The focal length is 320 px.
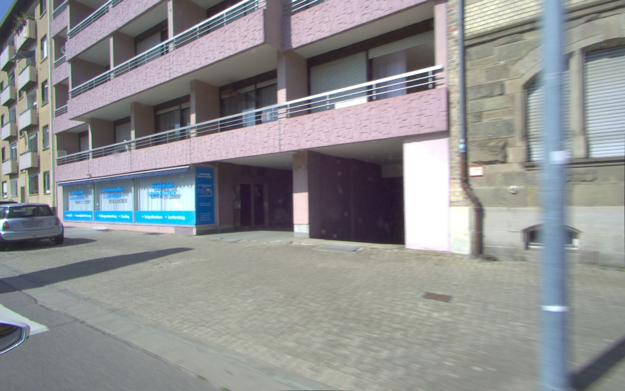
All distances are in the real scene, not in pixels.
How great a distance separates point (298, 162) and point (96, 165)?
1213cm

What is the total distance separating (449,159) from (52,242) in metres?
13.0

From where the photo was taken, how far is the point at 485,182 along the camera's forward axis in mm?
6459

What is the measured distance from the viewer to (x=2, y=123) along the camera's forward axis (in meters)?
28.7

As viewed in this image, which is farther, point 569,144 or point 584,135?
point 584,135

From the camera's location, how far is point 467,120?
6.71 m

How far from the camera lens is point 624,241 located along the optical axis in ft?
17.4

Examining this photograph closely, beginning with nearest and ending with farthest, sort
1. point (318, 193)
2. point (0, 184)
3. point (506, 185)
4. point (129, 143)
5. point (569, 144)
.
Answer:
point (569, 144) → point (506, 185) → point (318, 193) → point (129, 143) → point (0, 184)

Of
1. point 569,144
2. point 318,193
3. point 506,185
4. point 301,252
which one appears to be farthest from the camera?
point 318,193

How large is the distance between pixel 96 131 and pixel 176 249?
1195 cm

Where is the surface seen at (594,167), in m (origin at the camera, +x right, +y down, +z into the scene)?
(4.89, -0.57, 5.54)

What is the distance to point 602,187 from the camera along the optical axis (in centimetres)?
546

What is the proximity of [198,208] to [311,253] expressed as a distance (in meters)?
6.15

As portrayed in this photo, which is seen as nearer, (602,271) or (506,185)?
(602,271)

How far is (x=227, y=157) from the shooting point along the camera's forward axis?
10.8m

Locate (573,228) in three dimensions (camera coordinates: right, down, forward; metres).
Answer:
(1.83, 0.18, 2.24)

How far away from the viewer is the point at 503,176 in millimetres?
6285

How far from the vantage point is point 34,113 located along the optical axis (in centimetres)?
2142

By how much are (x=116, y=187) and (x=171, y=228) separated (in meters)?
5.14

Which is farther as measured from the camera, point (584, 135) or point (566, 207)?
point (584, 135)

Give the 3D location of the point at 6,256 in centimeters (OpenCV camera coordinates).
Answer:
(-875, 151, 912)

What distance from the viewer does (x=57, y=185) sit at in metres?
19.6

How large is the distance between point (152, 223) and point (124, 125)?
6789mm
